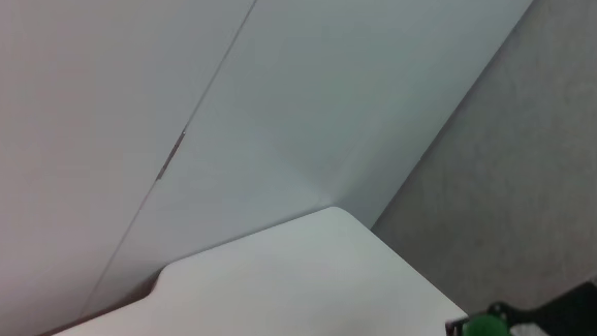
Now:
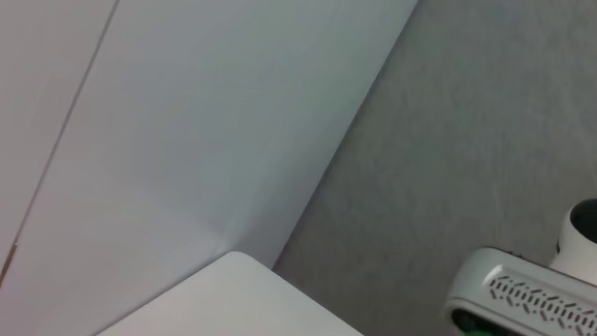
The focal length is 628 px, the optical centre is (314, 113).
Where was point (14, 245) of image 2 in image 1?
[183, 134]
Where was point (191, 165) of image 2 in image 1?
[318, 106]
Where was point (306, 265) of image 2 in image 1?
[396, 242]
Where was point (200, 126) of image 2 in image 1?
[331, 69]
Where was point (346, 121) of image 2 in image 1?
[452, 105]
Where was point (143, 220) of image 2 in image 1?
[273, 146]
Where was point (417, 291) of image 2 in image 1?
[505, 280]
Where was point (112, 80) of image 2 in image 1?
[276, 4]
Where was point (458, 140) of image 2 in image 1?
[564, 135]
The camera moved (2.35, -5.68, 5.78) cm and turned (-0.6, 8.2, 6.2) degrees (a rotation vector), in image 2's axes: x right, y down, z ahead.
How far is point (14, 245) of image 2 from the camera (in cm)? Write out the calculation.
In image 1: (183, 134)
Lens distortion: small
Corrected for the turn = (183, 134) rotated by (0.6, -8.2, -6.2) degrees = (89, 148)
Shift in y = 148 - 245 = -97 px
Pixels from centre = 148 - 113 = 35 px
Depth = (focal length * move down - pixels from centre * move ahead) / shift = (628 * (-5.68) - 35 * 5.78) / (-97) = (-3567.04 - 202.3) / (-97) = -3769.34 / (-97) = 38.9 cm
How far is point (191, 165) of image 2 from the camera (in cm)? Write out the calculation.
In image 1: (318, 106)
Lens distortion: small
Corrected for the turn = (318, 106) rotated by (0.6, -8.2, -6.2) degrees = (227, 104)
Shift in y = 104 - 165 = -61 px
Pixels from centre = 104 - 113 = -9 px
Depth = (focal length * move down - pixels from centre * move ahead) / shift = (628 * (-5.68) - (-9) * 5.78) / (-61) = (-3567.04 - (-52.02)) / (-61) = -3515.02 / (-61) = 57.6 cm
